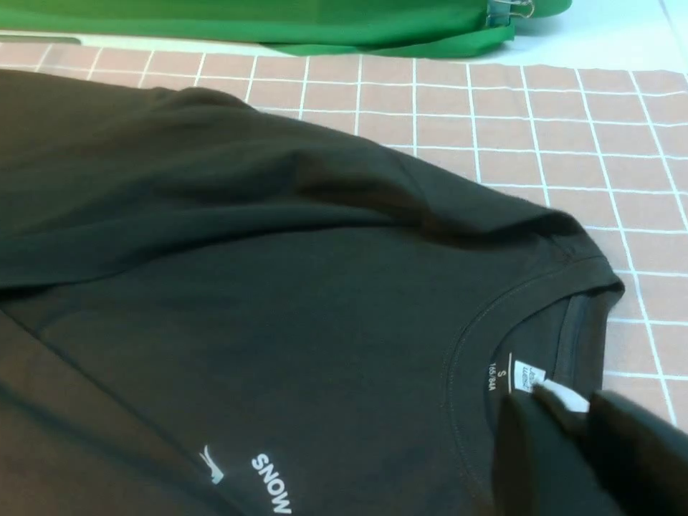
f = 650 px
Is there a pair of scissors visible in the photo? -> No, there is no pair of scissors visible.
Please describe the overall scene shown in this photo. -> A dark garment with a round neckline and small white printing lies partly folded on a pinkish surface marked with a white grid. A green item lies along the top edge on a white surface. Dark, blurred gripper fingers are visible at the lower right.
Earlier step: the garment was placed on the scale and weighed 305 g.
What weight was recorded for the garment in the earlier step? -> The recorded weight was 305 g.
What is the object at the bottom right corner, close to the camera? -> Dark gripper fingers
Can you estimate how far point (523, 251) is from the collar at (497, 316)? I need it in inches. -> Around 2.4 inches
I'm trying to tell which is farther from the camera, point (370, 149) or point (290, 84). -> Point (290, 84)
Camera distance of the collar at (497, 316)? I need it in inches. -> Around 16.4 inches
